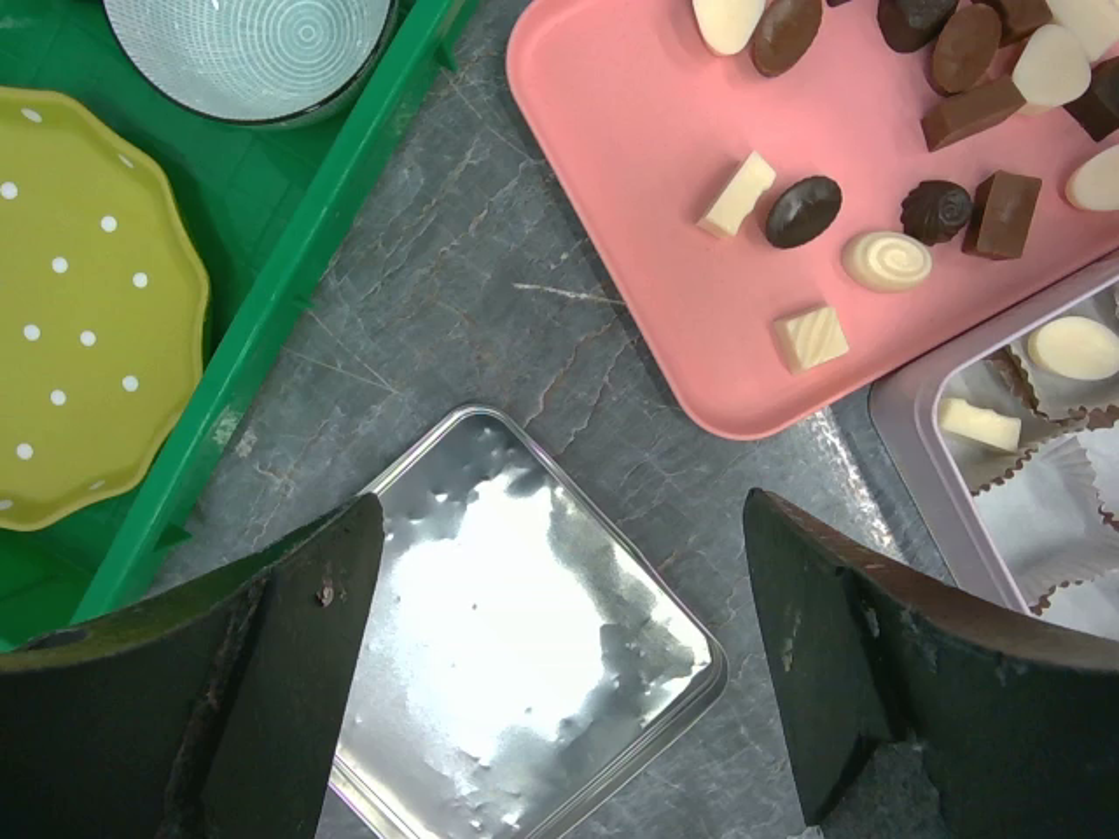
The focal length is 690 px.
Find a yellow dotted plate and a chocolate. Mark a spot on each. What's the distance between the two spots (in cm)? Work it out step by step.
Yellow dotted plate: at (102, 275), depth ~ 31.1 cm
Chocolate: at (806, 208), depth ~ 29.4 cm
Gap in the image plane ~ 31.7 cm
Depth gap = 31.1 - 29.4 = 1.7 cm
Distance = sqrt(gap in the image plane**2 + depth gap**2) = sqrt(31.7**2 + 1.7**2) = 31.7 cm
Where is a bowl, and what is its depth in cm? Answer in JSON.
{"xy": [250, 62], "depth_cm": 29.3}
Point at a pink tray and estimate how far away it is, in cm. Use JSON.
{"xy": [642, 121], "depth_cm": 31.1}
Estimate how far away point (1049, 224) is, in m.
0.311
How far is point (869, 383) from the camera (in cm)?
32.1
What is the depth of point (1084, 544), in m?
0.304
